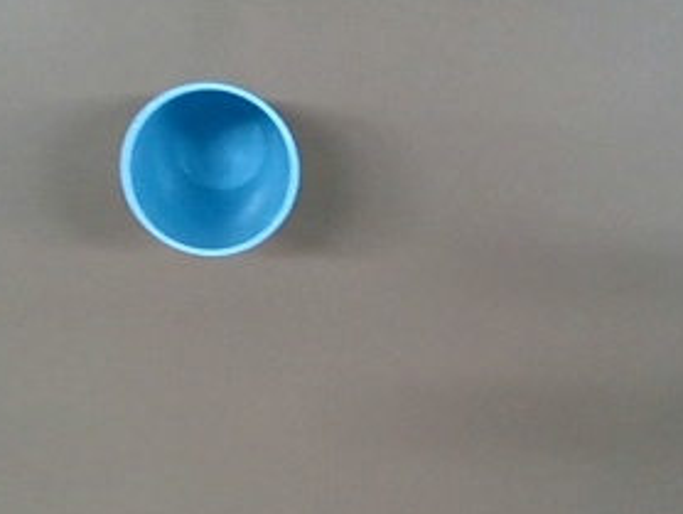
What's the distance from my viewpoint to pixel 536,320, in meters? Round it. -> Estimated at 0.56 meters.
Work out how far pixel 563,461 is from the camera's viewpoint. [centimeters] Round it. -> About 58 centimeters from the camera.
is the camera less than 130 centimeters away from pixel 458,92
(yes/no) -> Yes
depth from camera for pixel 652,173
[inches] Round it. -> About 21 inches.
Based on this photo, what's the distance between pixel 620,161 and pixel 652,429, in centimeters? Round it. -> ~17 centimeters
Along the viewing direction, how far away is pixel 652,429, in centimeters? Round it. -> Its depth is about 58 centimeters.
